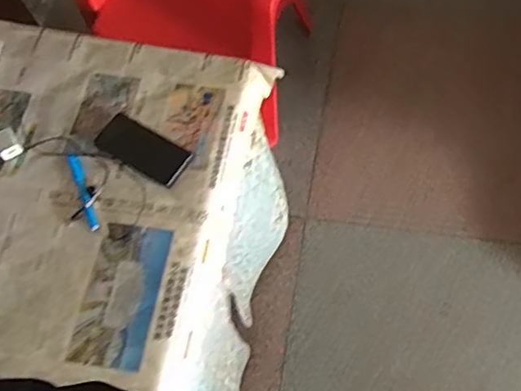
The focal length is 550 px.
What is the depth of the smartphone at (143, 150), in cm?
89.2
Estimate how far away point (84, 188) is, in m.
0.861
